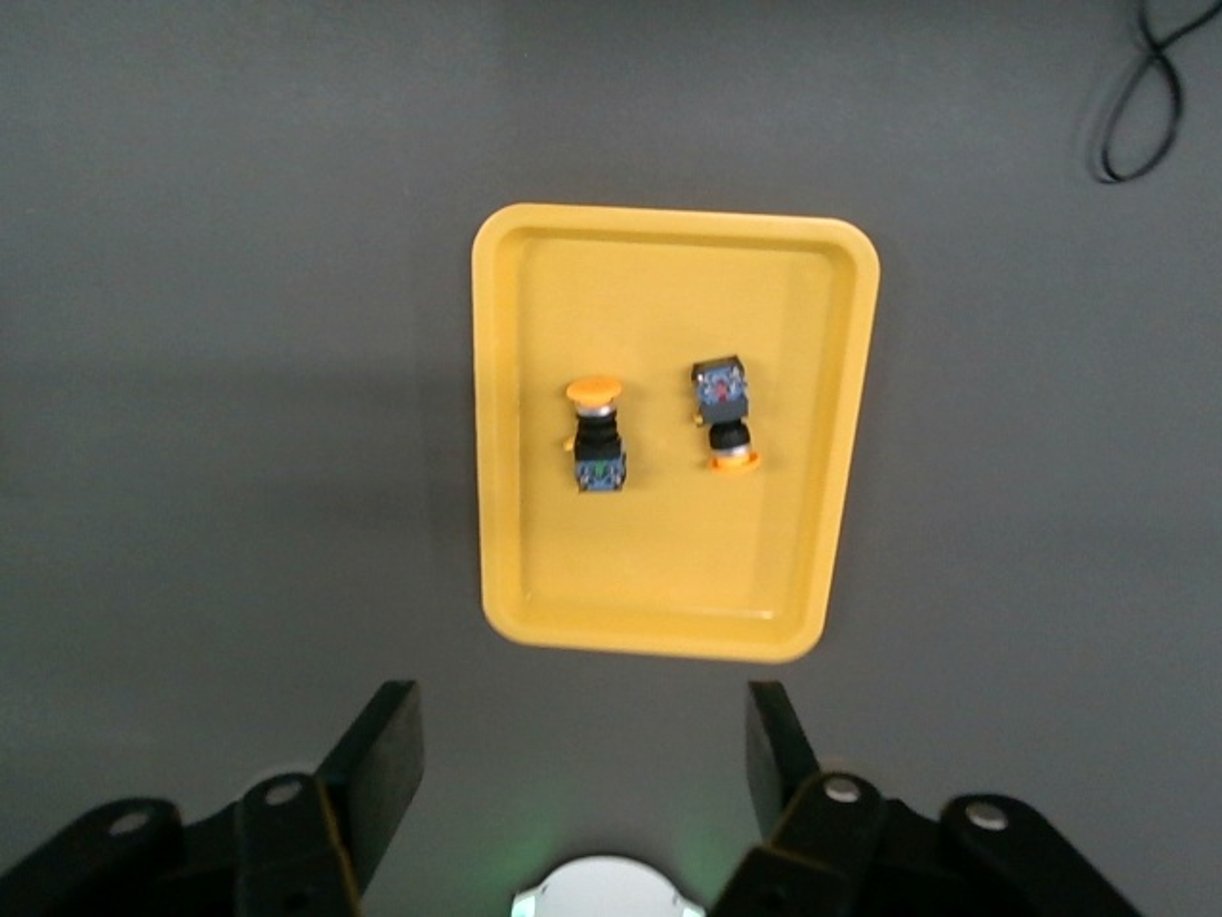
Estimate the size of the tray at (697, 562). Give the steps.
True size ~ 33.2 cm
Edges: (656, 652), (678, 213)
Size in the image = sqrt((678 - 656)**2 + (652 - 213)**2) = 440 px
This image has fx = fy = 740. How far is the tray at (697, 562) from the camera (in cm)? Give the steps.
Depth = focal length * true size / size in the image = 740 * 33.2 / 440 = 55.8 cm
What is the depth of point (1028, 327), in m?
0.505
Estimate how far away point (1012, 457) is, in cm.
53.8
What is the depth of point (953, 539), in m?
0.564
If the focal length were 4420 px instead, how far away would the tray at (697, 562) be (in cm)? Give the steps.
Depth = focal length * true size / size in the image = 4420 * 33.2 / 440 = 333.5 cm
